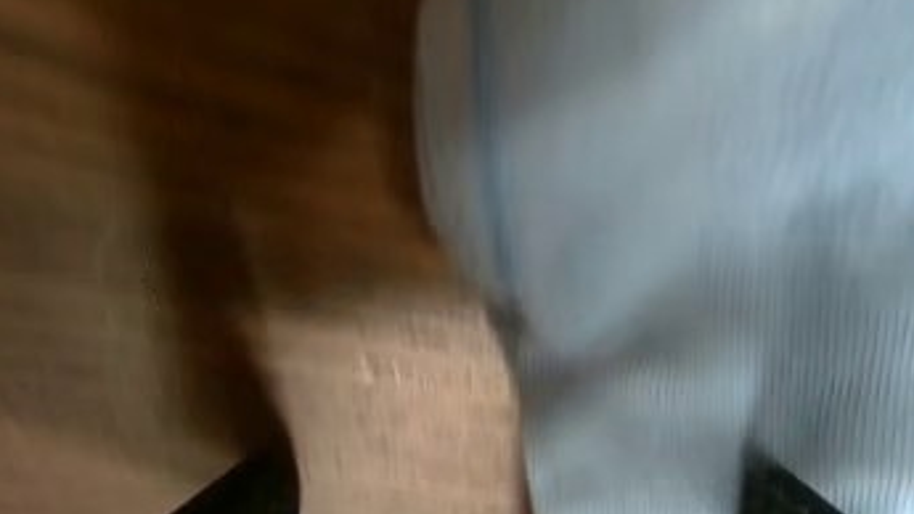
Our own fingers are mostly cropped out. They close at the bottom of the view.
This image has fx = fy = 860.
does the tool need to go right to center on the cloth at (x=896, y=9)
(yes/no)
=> yes
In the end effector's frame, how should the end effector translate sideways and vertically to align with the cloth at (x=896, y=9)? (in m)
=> 0.034 to the right, 0.053 up
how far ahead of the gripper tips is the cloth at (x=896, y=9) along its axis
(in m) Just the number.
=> 0.006
